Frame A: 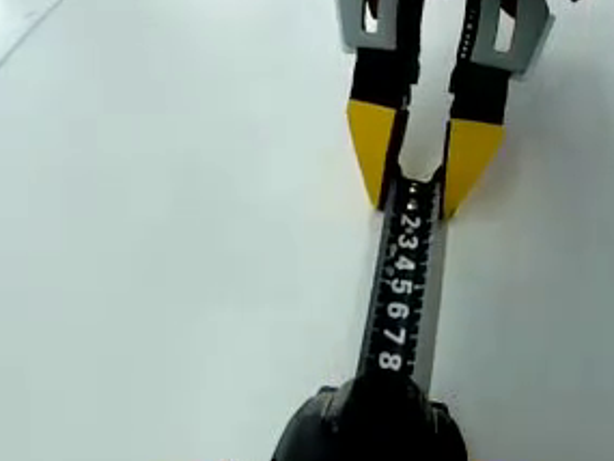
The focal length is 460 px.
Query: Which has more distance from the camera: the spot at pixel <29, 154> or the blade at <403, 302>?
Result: The spot at pixel <29, 154>, I'd say.
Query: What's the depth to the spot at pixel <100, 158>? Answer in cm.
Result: I'd estimate 25.9 centimeters.
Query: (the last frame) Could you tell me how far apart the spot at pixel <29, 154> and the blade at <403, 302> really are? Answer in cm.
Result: 27.0 centimeters
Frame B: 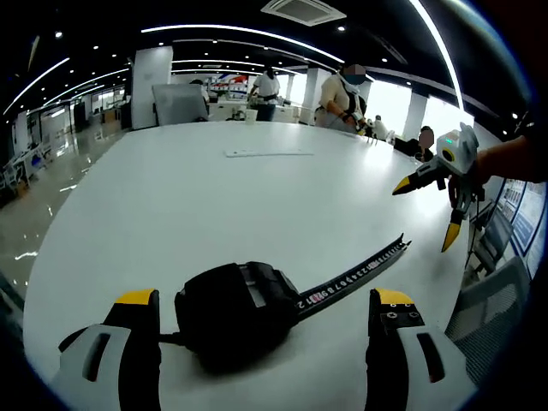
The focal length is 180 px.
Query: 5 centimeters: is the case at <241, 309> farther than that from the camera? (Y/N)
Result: Y
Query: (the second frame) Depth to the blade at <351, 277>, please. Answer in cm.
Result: 19.1 centimeters from the camera.
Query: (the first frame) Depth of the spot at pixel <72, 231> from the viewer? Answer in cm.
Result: Roughly 23.1 centimeters from the viewpoint.
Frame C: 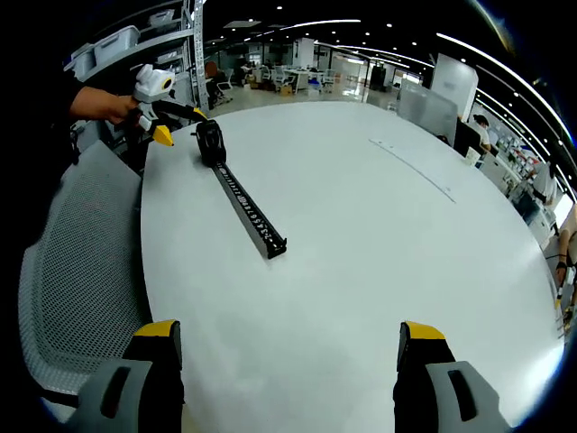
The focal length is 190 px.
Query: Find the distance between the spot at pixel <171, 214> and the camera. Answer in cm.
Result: Somewhere near 25.8 centimeters.
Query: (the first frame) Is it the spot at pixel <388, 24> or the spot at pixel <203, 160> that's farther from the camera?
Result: I'd go with the spot at pixel <203, 160>.
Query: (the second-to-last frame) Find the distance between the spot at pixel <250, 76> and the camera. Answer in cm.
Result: 503.1 centimeters.
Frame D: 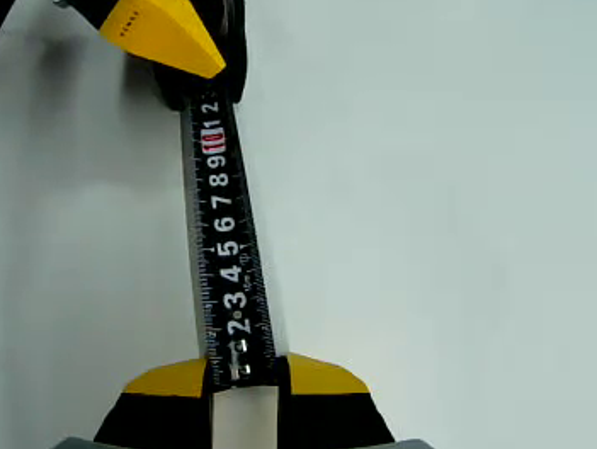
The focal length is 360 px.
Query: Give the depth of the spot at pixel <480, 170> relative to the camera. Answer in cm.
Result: I'd estimate 17.3 centimeters.
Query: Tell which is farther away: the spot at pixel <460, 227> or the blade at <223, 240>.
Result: The farther one is the spot at pixel <460, 227>.
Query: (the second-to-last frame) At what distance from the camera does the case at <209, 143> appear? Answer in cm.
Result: The case at <209, 143> sits about 32.1 centimeters away.
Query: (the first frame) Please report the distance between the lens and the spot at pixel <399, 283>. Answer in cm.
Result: Depth: 18.0 centimeters.
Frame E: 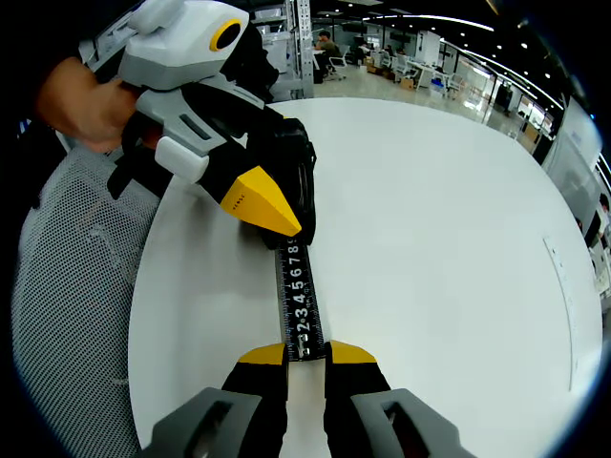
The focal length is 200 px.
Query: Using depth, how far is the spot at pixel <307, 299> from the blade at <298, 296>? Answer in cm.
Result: approx 0.6 centimeters
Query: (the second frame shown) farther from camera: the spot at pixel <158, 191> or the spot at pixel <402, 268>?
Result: The spot at pixel <158, 191> is further.
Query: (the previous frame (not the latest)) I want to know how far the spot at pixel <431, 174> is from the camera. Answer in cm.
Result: 16.9 centimeters or so.
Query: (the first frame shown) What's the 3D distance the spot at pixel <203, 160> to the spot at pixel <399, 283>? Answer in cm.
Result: roughly 12.8 centimeters
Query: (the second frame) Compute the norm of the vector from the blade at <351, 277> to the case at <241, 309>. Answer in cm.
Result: approx 16.0 centimeters
